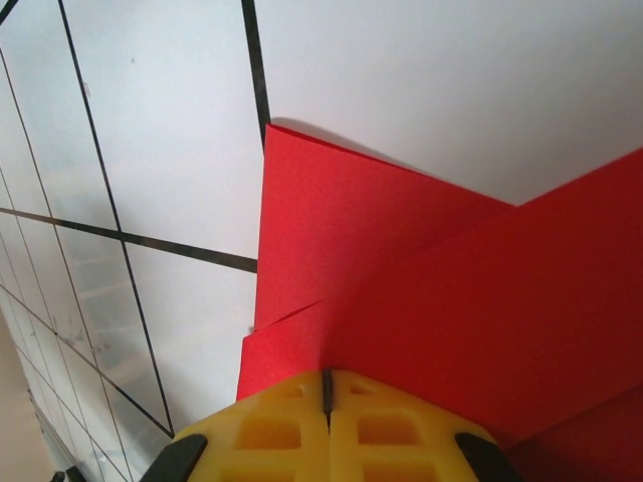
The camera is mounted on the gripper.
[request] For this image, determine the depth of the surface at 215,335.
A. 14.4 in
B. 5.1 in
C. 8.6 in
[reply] B. 5.1 in
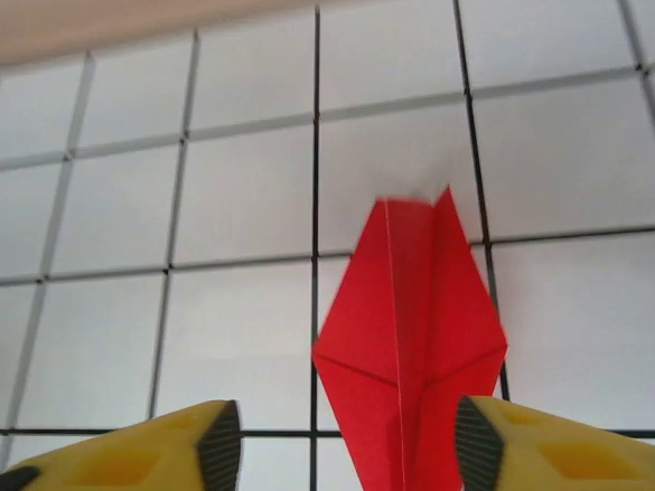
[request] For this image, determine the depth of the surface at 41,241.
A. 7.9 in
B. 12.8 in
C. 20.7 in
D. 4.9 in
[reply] B. 12.8 in
